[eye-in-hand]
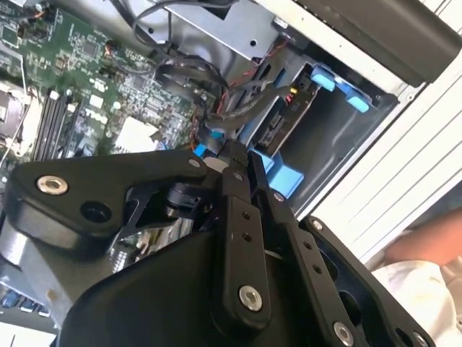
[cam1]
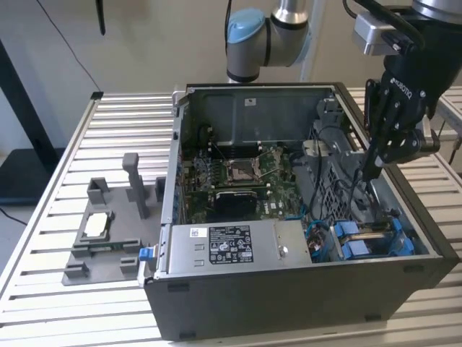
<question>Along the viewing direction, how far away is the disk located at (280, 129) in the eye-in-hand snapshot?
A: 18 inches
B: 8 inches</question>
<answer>B</answer>
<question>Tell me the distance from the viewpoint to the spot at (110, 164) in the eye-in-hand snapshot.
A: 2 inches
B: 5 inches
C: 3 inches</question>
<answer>C</answer>
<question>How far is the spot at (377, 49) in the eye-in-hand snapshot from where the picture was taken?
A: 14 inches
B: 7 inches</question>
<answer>B</answer>
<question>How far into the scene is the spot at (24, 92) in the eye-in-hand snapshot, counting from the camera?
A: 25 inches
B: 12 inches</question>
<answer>B</answer>
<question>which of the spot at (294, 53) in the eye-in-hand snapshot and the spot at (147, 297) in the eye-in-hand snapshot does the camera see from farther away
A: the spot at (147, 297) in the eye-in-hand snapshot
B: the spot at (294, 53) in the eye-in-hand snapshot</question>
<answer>B</answer>
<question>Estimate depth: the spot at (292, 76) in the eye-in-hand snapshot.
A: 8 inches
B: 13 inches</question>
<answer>A</answer>
